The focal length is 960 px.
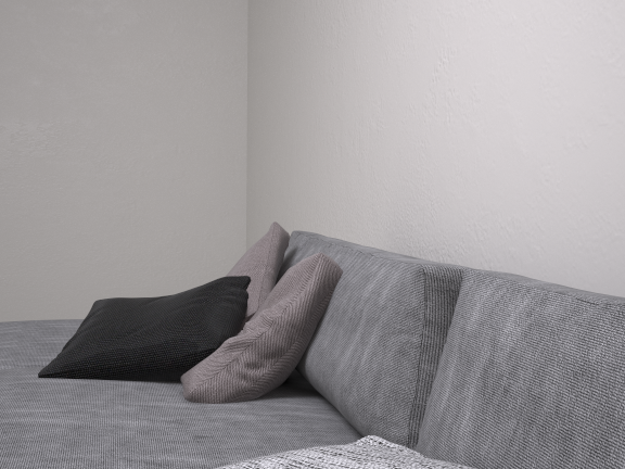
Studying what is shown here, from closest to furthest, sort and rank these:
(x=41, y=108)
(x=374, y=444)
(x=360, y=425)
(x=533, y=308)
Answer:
1. (x=374, y=444)
2. (x=533, y=308)
3. (x=360, y=425)
4. (x=41, y=108)

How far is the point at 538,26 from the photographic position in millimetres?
1822

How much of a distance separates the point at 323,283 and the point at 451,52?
0.72 meters

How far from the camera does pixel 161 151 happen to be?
6.02 metres

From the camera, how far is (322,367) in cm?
182

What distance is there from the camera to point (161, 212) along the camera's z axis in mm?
6033

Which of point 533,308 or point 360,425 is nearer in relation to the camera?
point 533,308

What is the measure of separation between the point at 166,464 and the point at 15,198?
183 inches

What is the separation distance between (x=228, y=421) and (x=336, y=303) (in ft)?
1.04

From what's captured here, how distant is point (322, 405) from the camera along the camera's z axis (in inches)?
76.1

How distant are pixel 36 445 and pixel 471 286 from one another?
754 mm

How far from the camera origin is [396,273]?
156cm

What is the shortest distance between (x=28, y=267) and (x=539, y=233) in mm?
4598

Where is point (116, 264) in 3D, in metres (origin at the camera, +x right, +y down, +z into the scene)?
(-1.18, 0.18, 5.99)

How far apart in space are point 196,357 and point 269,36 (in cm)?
342

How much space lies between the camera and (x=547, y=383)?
1.00m

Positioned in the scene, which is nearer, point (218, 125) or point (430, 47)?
point (430, 47)

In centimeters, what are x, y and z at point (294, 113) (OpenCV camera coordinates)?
(-8, -56, 445)

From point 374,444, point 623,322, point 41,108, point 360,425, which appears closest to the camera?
point 623,322

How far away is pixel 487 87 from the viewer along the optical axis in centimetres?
209

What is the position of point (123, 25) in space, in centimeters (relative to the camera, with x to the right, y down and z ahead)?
(-114, -127, 595)

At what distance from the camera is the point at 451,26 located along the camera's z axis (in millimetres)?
2316

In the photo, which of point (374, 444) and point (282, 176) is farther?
point (282, 176)
